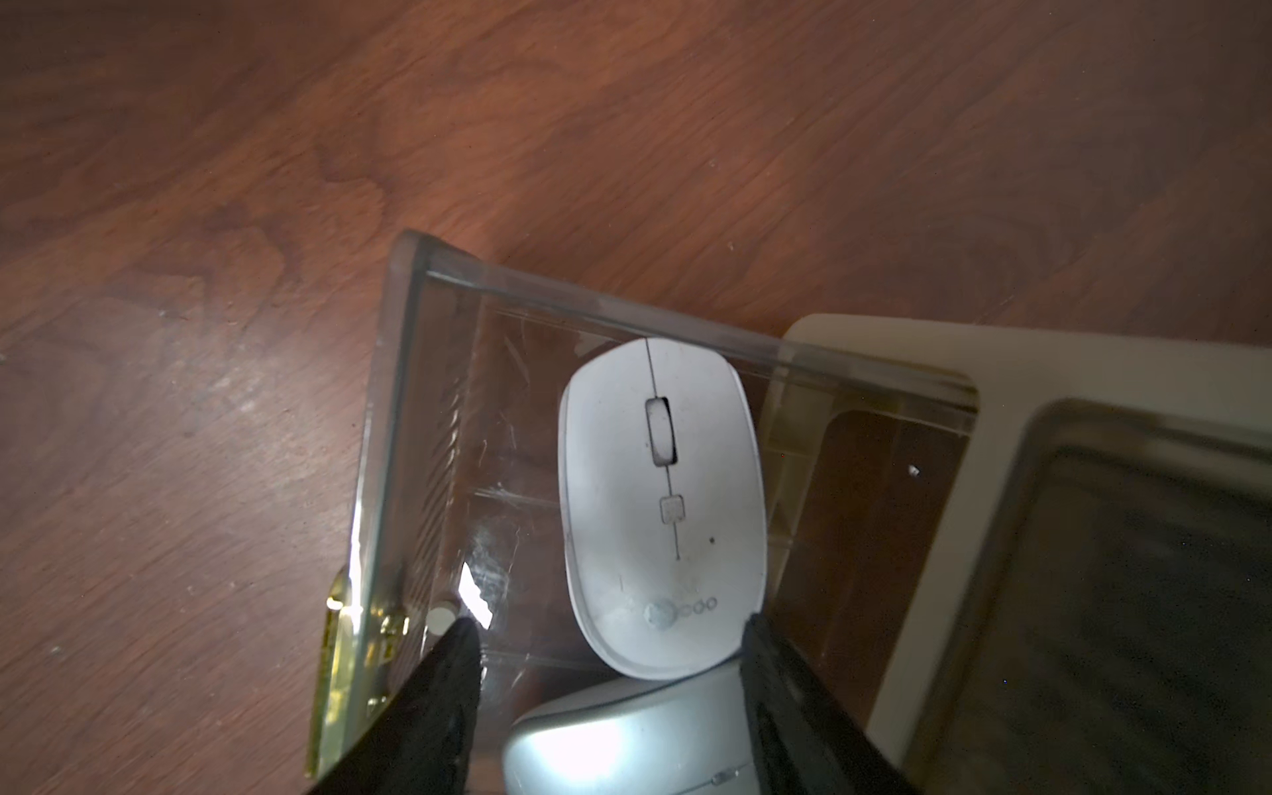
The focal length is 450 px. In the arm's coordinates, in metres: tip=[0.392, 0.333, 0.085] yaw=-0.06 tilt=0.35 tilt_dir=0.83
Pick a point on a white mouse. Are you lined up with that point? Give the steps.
White mouse: pixel (664, 523)
Spot straight below the gripper: (610, 604)
Offset right in the image ≈ 0.013 m
Offset up in the image ≈ 0.019 m
Image right, in the arm's axes = (cos(yaw), sin(yaw)) = (cos(-0.06), sin(-0.06)) = (0.998, -0.060)
Image up, in the arm's axes = (-sin(yaw), cos(yaw)) = (0.060, 0.998)
Move = offset right × image right + offset up × image up = 0.013 × (0.998, -0.060) + 0.019 × (0.060, 0.998) = (0.014, 0.018) m
Goal = tip + move = (0.392, 0.333) + (0.014, 0.018) = (0.406, 0.351) m
Length of the move = √(0.014² + 0.018²) = 0.023 m
Lined up (within 0.02 m)? 0.023 ≥ 0.02, so no
